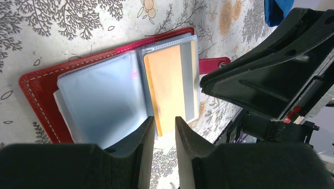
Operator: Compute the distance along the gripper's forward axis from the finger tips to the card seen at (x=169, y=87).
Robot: 2.9 centimeters.
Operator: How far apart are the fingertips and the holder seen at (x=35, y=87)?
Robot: 9.4 centimeters.
